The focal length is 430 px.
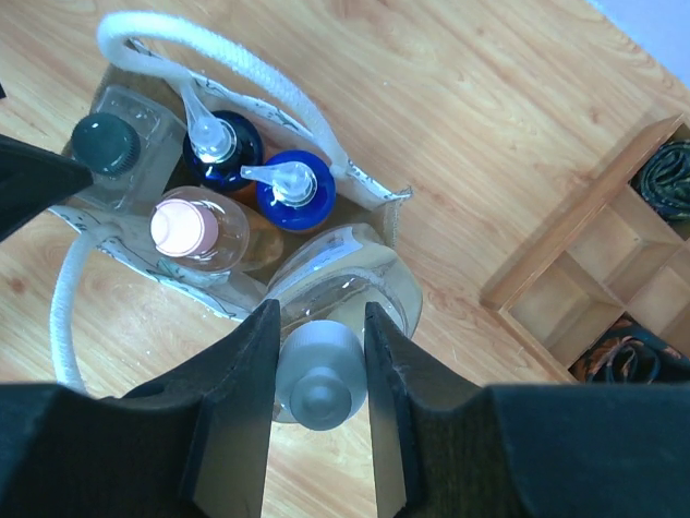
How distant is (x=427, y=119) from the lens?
17.05 inches

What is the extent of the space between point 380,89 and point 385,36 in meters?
0.055

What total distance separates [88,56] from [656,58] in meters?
0.583

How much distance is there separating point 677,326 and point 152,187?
51.6 centimetres

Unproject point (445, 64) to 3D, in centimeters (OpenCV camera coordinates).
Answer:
(10.3, -19.9, 43.2)

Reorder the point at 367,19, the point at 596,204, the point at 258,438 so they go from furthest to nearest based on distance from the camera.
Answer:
1. the point at 367,19
2. the point at 596,204
3. the point at 258,438

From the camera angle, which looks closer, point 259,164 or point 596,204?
point 259,164

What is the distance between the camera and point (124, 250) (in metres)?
0.277

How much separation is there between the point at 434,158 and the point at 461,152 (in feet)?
0.097

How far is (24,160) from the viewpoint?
0.185 meters

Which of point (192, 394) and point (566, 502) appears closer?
point (566, 502)

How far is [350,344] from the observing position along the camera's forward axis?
132mm

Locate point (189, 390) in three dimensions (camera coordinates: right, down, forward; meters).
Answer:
(-0.027, 0.023, 0.073)

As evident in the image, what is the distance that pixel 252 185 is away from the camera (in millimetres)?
299

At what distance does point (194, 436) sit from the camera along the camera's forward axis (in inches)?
2.43

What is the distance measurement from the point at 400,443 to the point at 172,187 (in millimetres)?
285

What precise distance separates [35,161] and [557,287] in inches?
17.69

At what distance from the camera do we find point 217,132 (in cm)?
24.4

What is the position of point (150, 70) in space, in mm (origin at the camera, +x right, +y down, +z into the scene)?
(-108, -105, 233)

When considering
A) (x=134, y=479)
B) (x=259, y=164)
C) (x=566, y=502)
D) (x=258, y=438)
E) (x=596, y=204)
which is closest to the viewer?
(x=566, y=502)

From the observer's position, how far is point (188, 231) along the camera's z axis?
0.729 feet

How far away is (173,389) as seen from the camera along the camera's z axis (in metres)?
0.073
